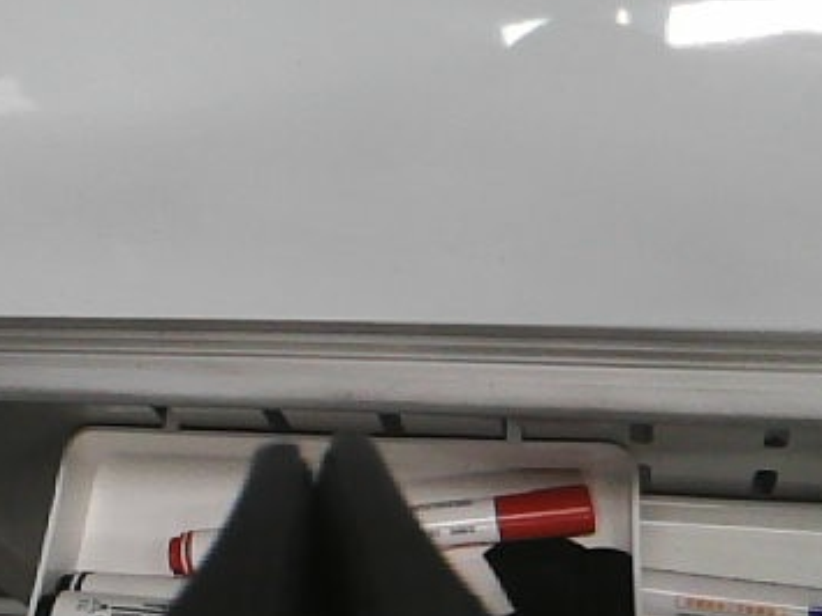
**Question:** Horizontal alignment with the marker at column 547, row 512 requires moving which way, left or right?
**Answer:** right

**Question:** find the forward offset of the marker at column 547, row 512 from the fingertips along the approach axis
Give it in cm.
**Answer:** 21 centimetres

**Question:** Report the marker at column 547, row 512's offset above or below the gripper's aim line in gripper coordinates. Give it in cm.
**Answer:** down: 15 centimetres

